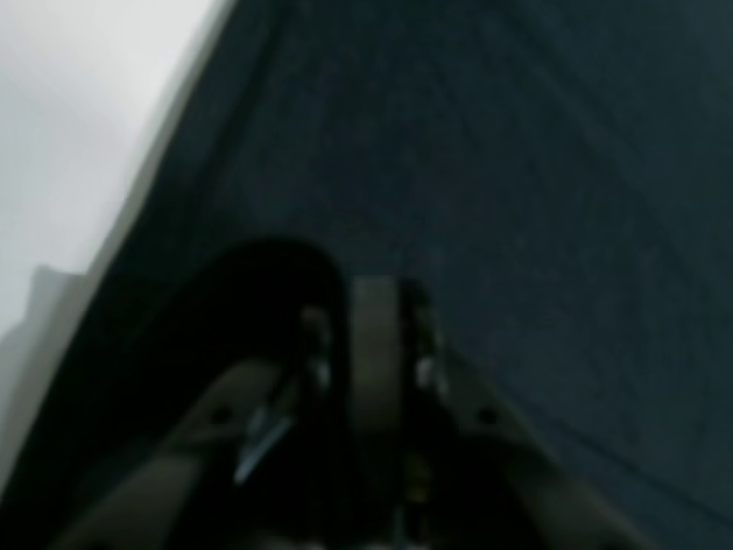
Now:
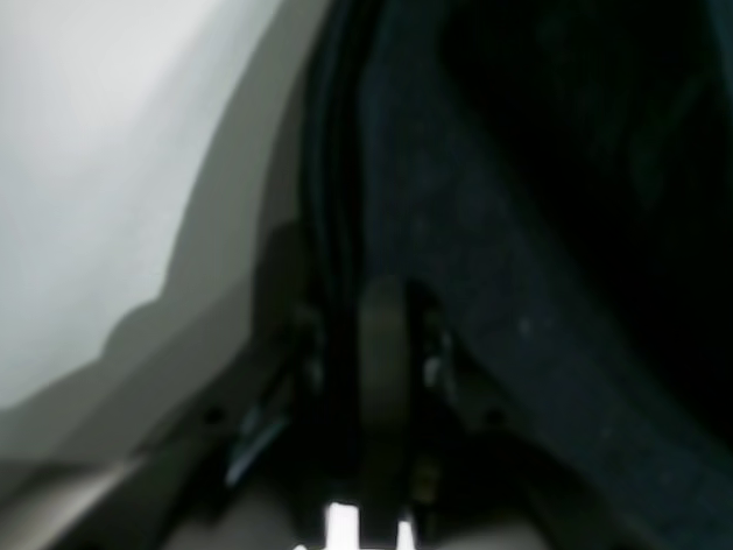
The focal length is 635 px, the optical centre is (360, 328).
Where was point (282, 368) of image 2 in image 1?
on the gripper
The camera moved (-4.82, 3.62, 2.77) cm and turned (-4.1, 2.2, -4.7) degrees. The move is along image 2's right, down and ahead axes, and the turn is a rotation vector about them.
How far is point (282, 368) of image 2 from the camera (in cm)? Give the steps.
Same point in image 1: it moves with the camera, so can't triangulate
Depth by eye ≈ 9.3 cm
